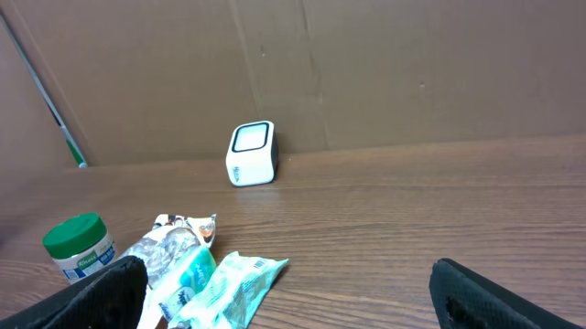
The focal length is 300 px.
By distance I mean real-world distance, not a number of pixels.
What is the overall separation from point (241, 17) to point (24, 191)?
814 millimetres

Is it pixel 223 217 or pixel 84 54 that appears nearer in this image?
pixel 223 217

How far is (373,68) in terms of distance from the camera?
547mm

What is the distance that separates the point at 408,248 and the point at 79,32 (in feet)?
2.882

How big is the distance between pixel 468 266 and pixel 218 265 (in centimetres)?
29.0

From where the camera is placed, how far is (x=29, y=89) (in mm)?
917

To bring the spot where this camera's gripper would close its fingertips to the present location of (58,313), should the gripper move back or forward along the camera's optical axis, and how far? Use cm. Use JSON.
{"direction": "back", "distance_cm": 3.4}

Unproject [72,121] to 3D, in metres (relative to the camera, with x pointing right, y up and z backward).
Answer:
(-0.662, 0.129, -0.895)

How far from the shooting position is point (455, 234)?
0.346 m

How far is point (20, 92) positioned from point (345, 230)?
42.22 inches

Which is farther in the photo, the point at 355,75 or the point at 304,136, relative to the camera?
the point at 304,136

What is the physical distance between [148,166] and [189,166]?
0.489ft

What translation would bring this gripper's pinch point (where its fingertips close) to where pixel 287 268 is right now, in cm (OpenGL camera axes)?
(-0.3, -9.1, -26.0)

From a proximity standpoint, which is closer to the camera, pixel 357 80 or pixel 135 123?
pixel 357 80

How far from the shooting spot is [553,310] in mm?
246

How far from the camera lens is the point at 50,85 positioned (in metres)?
0.855

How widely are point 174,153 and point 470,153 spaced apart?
0.698 metres

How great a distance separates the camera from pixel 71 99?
0.852m

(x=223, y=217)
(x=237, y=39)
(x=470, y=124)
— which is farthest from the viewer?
(x=237, y=39)

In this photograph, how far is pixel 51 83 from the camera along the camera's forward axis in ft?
2.793

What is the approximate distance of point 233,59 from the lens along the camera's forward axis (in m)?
0.630

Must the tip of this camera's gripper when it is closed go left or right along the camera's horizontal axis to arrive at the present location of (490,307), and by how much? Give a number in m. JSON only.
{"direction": "right", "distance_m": 0.046}

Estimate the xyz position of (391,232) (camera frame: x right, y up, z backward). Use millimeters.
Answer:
(127, -87, -372)

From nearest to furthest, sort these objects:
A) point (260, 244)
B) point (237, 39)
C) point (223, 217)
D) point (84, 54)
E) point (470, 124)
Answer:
point (260, 244), point (223, 217), point (470, 124), point (237, 39), point (84, 54)

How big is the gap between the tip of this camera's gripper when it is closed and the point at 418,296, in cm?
24.5

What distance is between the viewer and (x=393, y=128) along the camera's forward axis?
586mm

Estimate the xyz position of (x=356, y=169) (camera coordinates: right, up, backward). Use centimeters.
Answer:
(12.1, -1.1, -54.2)
